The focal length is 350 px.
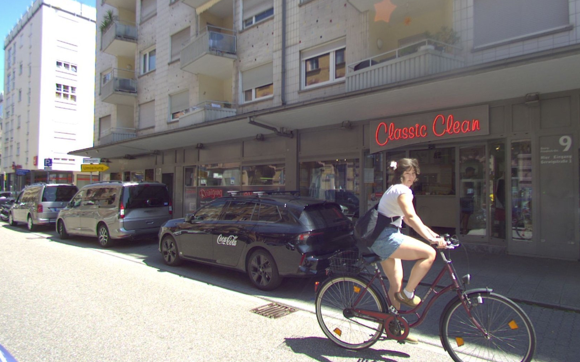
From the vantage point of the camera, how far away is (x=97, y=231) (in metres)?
9.86

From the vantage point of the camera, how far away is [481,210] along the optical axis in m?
9.62

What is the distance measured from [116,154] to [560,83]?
1952 centimetres

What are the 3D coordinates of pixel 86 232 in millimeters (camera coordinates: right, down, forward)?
(-5929, 1461, 10197)

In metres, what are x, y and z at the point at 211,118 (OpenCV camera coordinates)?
(-2.84, -2.19, 12.63)

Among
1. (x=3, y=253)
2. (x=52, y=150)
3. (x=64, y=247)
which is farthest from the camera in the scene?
(x=52, y=150)

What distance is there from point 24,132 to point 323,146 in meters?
36.0

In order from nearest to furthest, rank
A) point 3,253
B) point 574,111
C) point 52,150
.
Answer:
1. point 574,111
2. point 3,253
3. point 52,150

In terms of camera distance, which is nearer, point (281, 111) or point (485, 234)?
point (485, 234)

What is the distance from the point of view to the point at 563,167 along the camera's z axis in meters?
7.31

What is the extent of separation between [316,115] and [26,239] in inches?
403

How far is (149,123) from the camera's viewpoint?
17.7 m

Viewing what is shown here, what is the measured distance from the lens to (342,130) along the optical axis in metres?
10.7

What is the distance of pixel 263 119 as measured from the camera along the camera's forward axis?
10.7m

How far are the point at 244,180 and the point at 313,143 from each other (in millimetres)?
3454

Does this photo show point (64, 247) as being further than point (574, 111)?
Yes

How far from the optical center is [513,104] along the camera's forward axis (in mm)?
7880

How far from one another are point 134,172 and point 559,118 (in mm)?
18544

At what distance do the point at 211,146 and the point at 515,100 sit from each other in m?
10.8

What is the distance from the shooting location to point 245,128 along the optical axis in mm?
12088

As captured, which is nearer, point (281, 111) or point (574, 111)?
point (574, 111)

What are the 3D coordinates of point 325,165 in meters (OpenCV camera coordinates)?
(1.24, -0.55, 12.56)

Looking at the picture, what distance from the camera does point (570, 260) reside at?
7.13 meters
